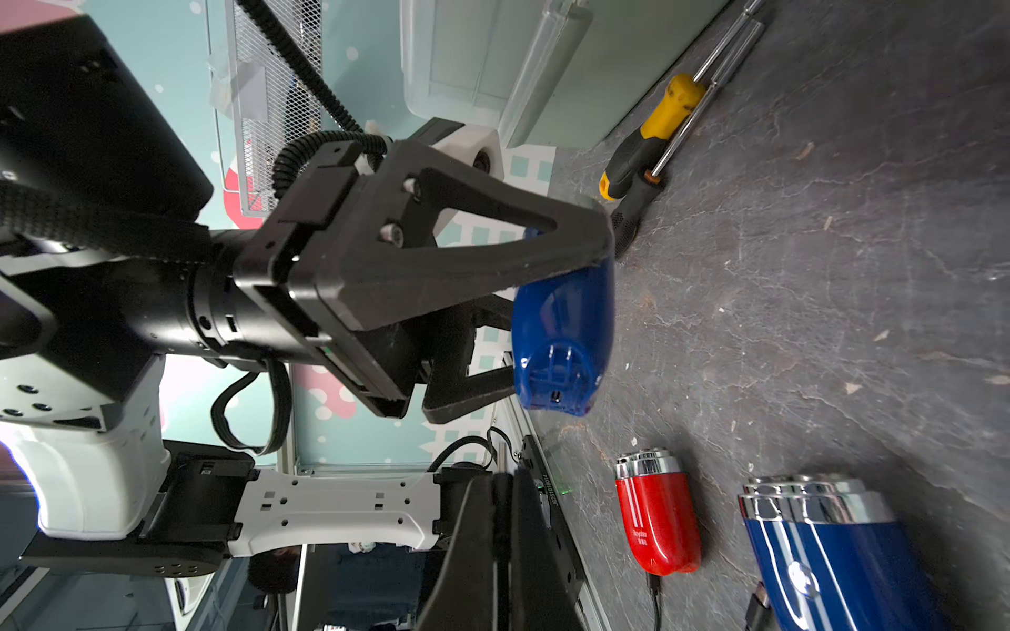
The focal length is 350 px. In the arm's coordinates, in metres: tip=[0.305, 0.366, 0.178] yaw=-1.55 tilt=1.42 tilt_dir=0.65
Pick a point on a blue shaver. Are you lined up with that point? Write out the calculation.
Blue shaver: pixel (563, 312)
Going straight down, the gripper lands at: (934, 508)
Offset right in the picture ≈ 0.016 m (measured parallel to the ground, though from here the point appears left of the landing spot)
Offset up in the picture ≈ 0.049 m
Picture right, in the arm's axes = (cos(yaw), sin(yaw)) = (cos(-1.55), sin(-1.55)) = (0.021, -1.000)
Picture up, in the arm's axes = (-sin(yaw), cos(yaw)) = (1.000, 0.021)
Move = offset right * picture right + offset up * picture up = 0.016 * (0.021, -1.000) + 0.049 * (1.000, 0.021) = (0.049, -0.015) m
Target = tip + move = (0.305, 0.366) + (0.049, -0.015) = (0.354, 0.351) m
Distance to move = sqrt(0.049^2 + (-0.015)^2) = 0.051 m
Lined up (within 0.02 m)? 0.051 >= 0.02, so no
